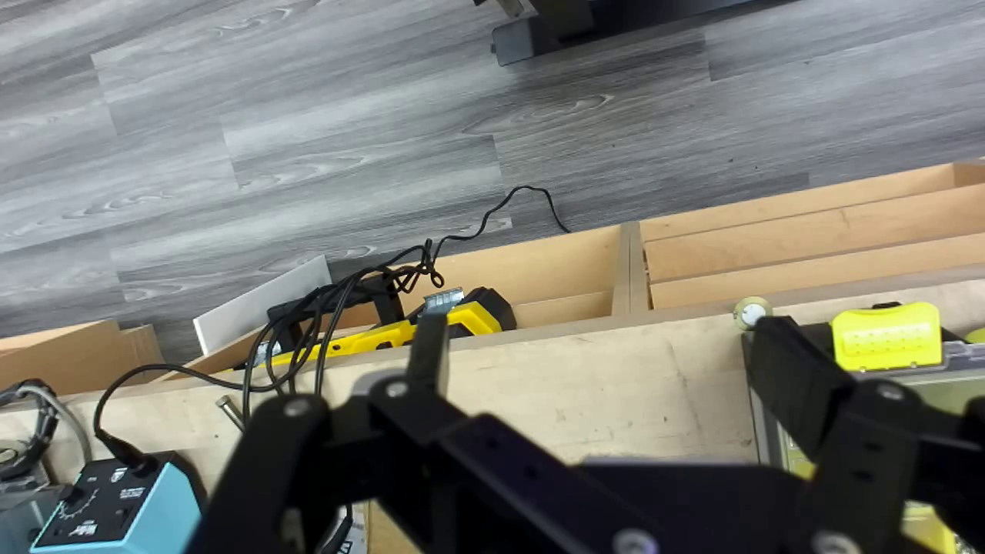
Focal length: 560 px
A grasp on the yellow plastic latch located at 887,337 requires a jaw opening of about three centimetres.
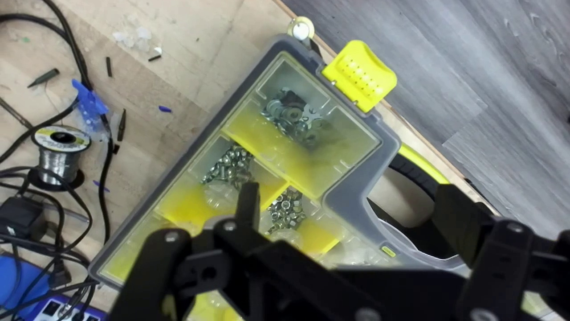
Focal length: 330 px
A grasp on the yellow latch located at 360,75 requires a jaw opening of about five centimetres.
